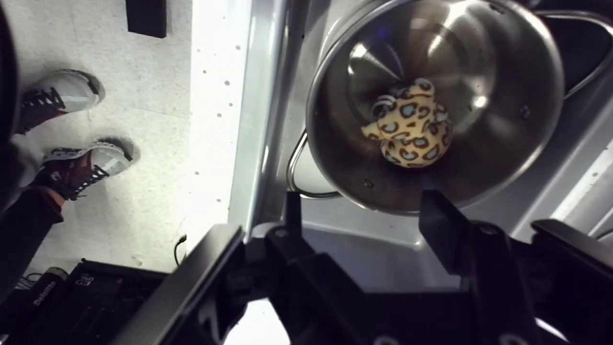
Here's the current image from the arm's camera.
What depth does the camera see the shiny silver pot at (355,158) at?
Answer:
9.3 in.
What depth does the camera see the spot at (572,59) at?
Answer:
6.8 in.
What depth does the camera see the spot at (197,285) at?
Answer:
3.8 in.
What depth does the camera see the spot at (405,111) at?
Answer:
8.2 in.
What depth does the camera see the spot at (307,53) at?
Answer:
8.1 in.
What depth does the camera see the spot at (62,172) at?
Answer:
43.2 in.
